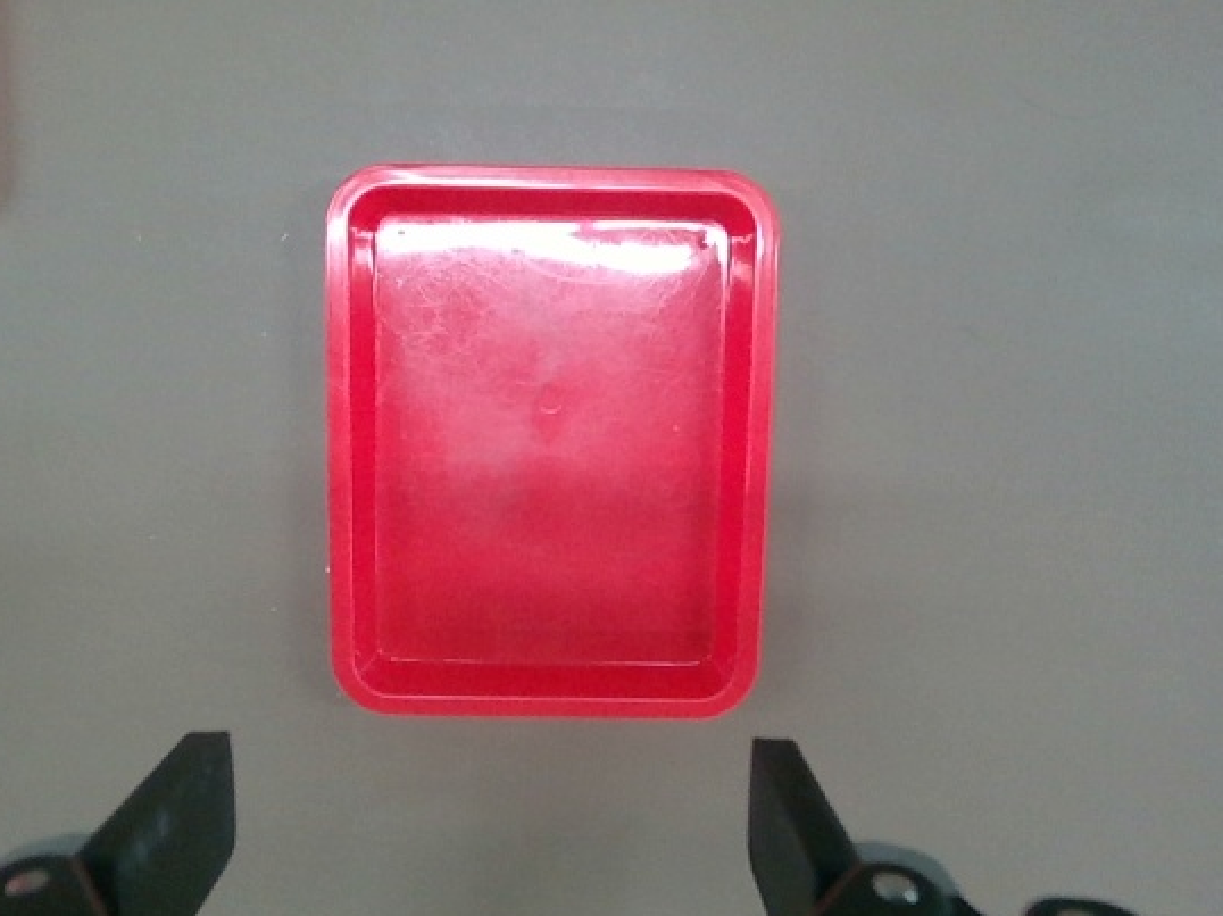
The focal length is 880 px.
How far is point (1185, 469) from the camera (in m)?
0.563
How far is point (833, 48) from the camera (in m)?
0.529
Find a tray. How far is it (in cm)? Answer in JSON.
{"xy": [355, 458], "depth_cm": 53.2}
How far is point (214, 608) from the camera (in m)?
0.567
